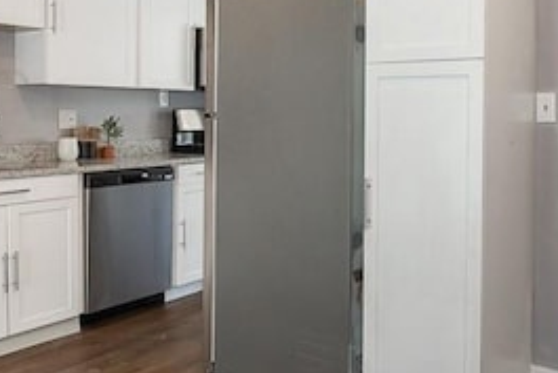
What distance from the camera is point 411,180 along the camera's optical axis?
2.39 m

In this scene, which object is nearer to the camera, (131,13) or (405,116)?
(405,116)

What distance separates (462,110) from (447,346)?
85cm

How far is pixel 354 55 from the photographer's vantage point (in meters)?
2.48

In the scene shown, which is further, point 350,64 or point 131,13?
point 131,13

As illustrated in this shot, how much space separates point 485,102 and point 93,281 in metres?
2.50

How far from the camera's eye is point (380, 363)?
2551 millimetres

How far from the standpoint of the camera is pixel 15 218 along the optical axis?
3.40m

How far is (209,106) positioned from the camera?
3.00 m

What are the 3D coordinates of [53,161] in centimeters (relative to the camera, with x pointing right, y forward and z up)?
(-139, 421, 18)

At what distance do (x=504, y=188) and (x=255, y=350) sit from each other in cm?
129

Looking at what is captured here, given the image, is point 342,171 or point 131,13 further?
point 131,13

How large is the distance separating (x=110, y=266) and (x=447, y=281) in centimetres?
219

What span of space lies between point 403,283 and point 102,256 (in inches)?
78.4

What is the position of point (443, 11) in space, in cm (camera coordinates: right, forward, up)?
(59, 223, 63)

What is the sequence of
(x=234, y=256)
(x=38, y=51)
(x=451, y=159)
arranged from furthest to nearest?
(x=38, y=51) → (x=234, y=256) → (x=451, y=159)

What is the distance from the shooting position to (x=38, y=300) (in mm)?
3542

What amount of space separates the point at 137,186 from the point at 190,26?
1390mm

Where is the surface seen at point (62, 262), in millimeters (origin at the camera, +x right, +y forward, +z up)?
(-1132, 3631, -384)

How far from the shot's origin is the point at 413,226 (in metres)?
2.41

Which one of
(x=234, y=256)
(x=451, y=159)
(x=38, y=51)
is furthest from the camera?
(x=38, y=51)

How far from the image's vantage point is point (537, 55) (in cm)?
264

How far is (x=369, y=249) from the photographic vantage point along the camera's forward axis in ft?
8.33
